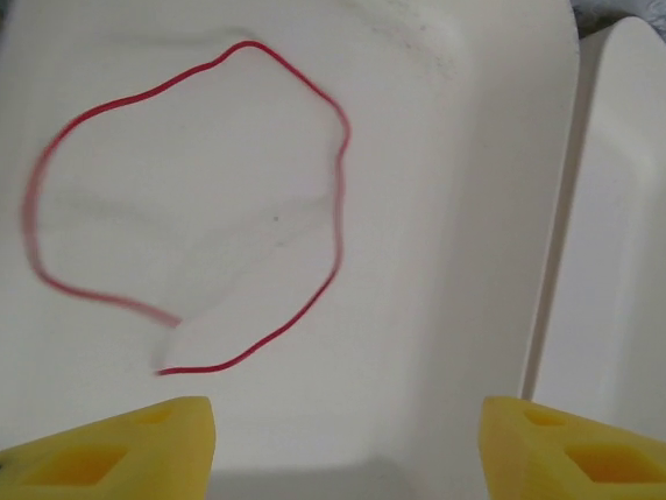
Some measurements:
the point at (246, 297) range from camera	9.3in
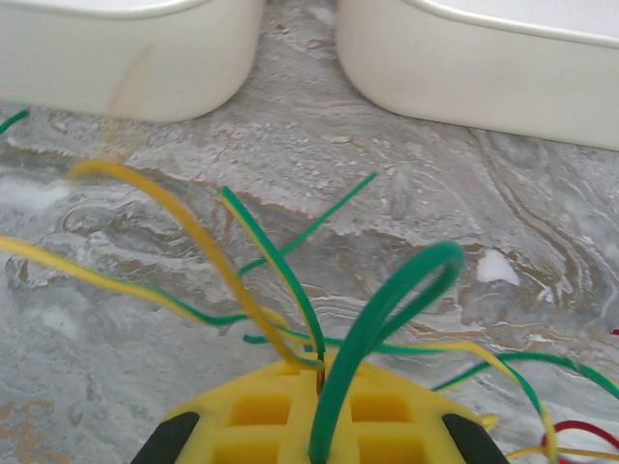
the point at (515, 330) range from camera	7.0in
